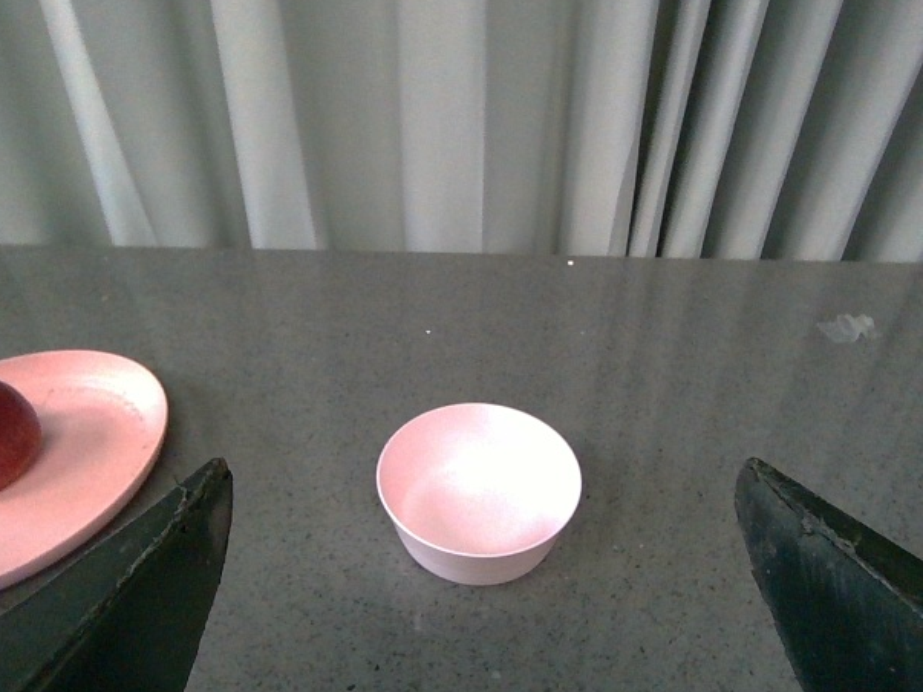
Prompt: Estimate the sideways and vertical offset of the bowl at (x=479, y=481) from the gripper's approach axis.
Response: right 2.3 centimeters, down 22.5 centimeters

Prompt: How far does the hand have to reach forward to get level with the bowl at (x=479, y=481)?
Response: approximately 23.8 centimeters

